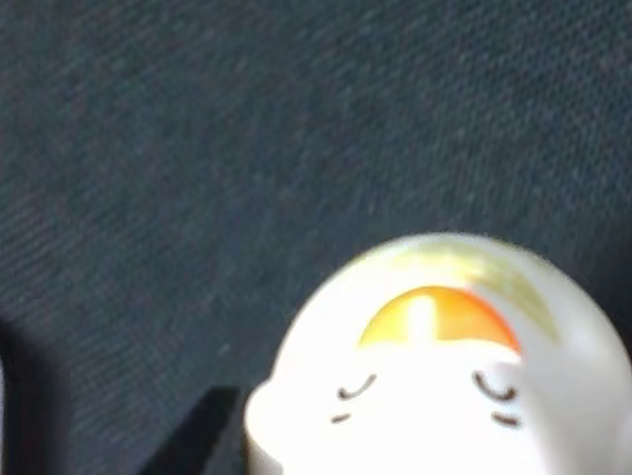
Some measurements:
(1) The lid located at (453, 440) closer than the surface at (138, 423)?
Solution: Yes
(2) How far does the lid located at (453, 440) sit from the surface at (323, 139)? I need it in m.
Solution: 0.112 metres
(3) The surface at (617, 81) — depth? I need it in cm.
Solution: 18.7 centimetres
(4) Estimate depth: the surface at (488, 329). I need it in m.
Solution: 0.098 metres
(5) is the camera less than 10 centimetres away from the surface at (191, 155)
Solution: No
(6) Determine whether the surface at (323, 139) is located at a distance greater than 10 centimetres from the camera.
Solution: Yes
